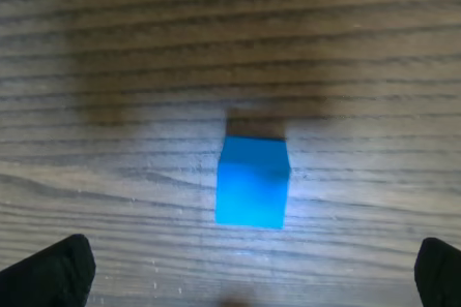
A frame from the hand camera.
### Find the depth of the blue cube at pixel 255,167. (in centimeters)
12

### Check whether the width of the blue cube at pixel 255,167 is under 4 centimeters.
yep

